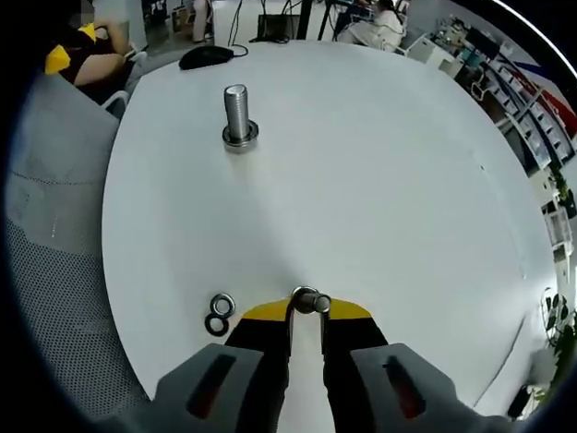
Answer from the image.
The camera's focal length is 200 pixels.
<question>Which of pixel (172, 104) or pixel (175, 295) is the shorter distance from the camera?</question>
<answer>pixel (175, 295)</answer>
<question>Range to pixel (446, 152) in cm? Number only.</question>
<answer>22.2</answer>
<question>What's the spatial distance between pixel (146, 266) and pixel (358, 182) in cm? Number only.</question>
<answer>21.7</answer>
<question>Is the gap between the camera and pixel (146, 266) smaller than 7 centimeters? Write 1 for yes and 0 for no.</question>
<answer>0</answer>
